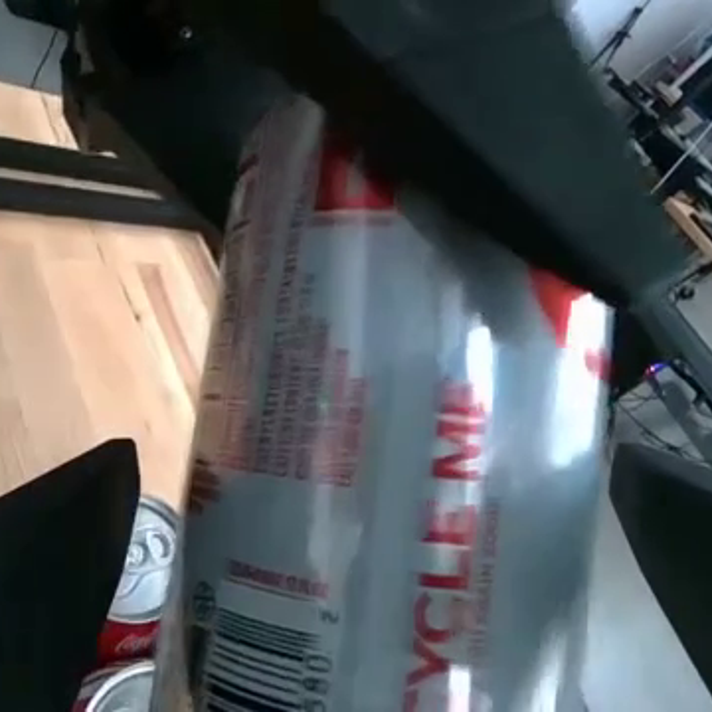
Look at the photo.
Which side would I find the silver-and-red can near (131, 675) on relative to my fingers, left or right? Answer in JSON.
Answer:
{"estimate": "left"}
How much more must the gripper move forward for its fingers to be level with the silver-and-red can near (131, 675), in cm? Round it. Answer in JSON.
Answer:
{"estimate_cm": 7}
